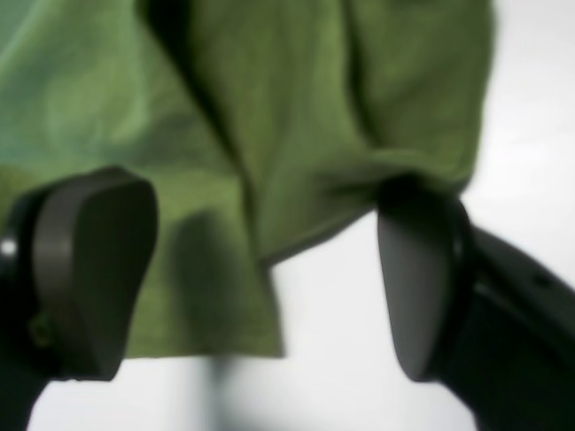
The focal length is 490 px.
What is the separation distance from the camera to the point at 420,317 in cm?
8.7

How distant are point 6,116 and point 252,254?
0.103m

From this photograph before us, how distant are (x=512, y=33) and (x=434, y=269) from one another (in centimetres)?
6.5

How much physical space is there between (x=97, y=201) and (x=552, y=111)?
0.320 feet

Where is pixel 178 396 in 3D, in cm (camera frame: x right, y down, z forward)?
(-3.7, 6.2, 16.1)

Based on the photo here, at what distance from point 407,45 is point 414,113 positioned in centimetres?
2.0

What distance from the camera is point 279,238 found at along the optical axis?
0.131m

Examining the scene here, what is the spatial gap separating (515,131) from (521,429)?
0.069 meters

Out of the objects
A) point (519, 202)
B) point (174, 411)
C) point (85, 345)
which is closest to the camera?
point (85, 345)

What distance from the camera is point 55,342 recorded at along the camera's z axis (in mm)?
80

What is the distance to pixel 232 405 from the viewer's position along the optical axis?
150 millimetres

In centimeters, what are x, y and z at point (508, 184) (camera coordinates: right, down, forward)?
(5.0, -0.7, 11.5)

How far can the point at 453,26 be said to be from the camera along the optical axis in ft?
0.396

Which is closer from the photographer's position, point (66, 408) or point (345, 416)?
point (345, 416)

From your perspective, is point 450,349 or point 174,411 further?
point 174,411

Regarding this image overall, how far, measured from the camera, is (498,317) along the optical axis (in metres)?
0.072

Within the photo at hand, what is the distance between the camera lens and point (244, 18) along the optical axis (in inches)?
5.15

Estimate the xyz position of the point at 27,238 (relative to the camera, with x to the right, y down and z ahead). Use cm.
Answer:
(-4.3, 0.4, 7.8)

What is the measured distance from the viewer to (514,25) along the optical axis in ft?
0.376

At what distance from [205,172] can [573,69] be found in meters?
0.089

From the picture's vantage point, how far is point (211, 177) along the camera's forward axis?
0.133 metres

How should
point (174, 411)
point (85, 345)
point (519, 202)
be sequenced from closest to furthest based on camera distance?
point (85, 345), point (519, 202), point (174, 411)
